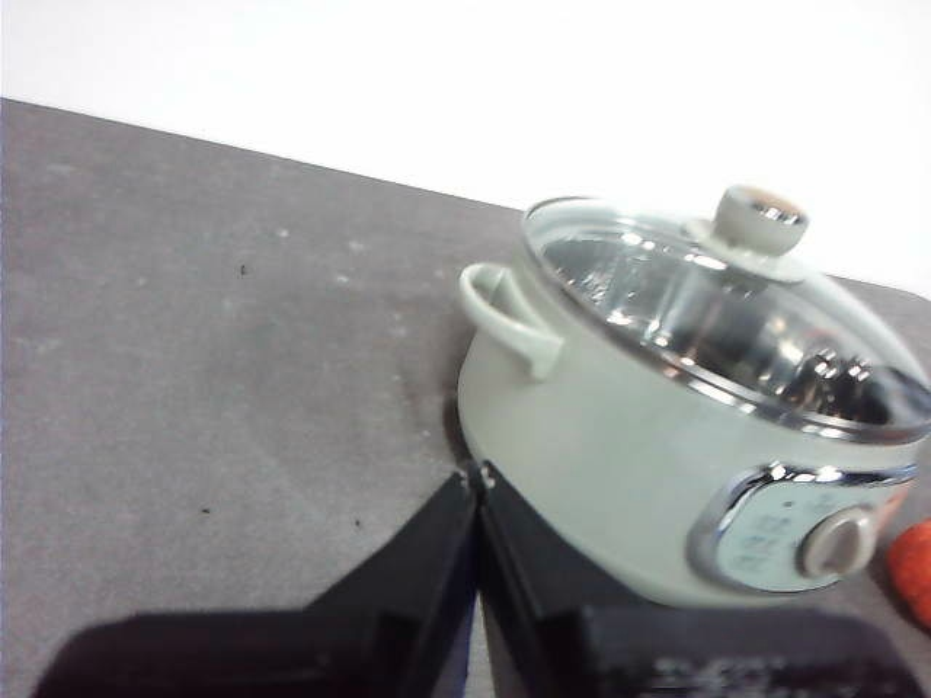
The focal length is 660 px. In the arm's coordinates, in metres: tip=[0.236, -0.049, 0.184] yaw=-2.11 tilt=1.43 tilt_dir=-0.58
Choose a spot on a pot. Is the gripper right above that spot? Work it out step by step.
Pot: pixel (642, 464)
Where the gripper would land: below the image
Offset right in the image ≈ 0.101 m
Offset up in the image ≈ 0.133 m
Image right, in the arm's axes = (cos(yaw), sin(yaw)) = (cos(-2.11), sin(-2.11)) = (-0.513, -0.858)
Image up, in the arm's axes = (-sin(yaw), cos(yaw)) = (0.858, -0.513)
Move = offset right × image right + offset up × image up = 0.101 × (-0.513, -0.858) + 0.133 × (0.858, -0.513) = (0.062, -0.155) m
Goal = tip + move = (0.236, -0.049) + (0.062, -0.155) = (0.298, -0.204) m
Distance to move = √(0.062² + (-0.155)²) = 0.167 m
Lined up (within 0.02 m)? 0.167 ≥ 0.02, so no
